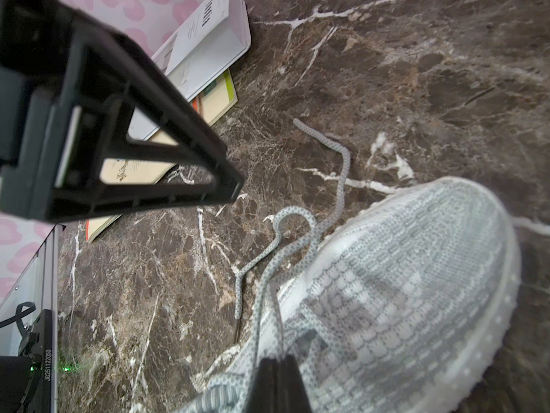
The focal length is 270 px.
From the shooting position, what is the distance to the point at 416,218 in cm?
13.0

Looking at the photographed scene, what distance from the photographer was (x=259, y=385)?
76 millimetres

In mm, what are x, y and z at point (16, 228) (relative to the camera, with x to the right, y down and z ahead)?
(-517, 42, 533)

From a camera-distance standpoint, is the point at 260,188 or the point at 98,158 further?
the point at 260,188

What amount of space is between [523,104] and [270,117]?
20.0 centimetres

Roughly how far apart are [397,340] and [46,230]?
0.70 meters

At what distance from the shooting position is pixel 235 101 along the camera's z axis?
13.45 inches

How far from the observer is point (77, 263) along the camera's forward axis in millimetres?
429

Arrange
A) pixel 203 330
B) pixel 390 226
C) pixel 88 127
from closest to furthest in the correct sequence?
1. pixel 88 127
2. pixel 390 226
3. pixel 203 330

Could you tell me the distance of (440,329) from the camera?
10.7 centimetres

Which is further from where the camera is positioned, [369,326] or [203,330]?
[203,330]

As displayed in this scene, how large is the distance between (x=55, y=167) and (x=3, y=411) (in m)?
0.40

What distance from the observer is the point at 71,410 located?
284 mm

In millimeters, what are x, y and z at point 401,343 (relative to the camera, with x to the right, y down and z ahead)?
(51, 52, 108)

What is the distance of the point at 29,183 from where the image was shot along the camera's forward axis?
96 mm

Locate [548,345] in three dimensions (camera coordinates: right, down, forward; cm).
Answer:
(11.7, 5.5, 11.4)

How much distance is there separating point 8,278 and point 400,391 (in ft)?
2.53

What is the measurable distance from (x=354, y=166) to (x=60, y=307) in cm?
46.4

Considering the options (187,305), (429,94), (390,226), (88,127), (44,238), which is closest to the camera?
(88,127)

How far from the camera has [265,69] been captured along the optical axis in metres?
0.33

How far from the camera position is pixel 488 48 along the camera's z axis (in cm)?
18.4

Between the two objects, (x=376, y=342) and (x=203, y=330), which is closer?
(x=376, y=342)

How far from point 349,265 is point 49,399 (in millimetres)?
406
